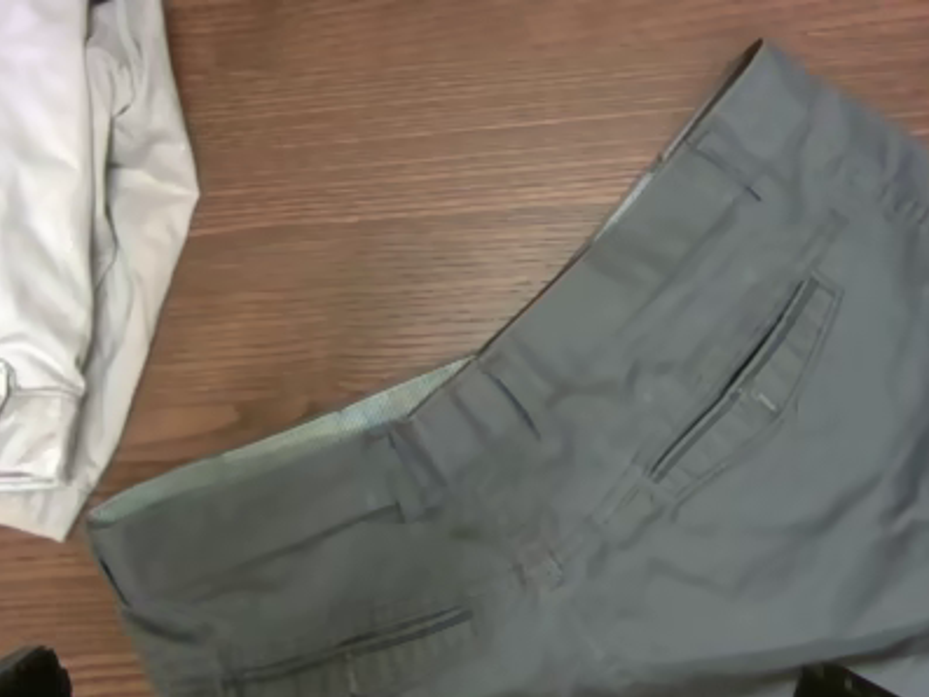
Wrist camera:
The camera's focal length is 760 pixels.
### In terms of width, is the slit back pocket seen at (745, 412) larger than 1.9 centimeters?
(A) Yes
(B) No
A

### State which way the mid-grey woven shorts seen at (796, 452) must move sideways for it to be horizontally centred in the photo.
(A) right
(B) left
B

